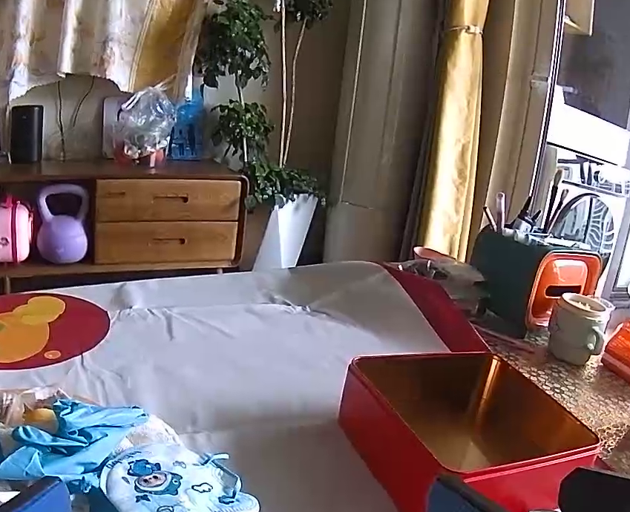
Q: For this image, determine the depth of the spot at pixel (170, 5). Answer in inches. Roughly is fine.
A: Looks like 71 in.
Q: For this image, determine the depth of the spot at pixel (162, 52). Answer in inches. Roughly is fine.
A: Looks like 72 in.
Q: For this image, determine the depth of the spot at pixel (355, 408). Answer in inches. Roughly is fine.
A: Looks like 19 in.
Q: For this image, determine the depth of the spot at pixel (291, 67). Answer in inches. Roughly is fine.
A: Looks like 78 in.
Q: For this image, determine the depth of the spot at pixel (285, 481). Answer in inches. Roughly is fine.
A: Looks like 16 in.
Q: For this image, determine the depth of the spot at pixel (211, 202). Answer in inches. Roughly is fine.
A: Looks like 72 in.
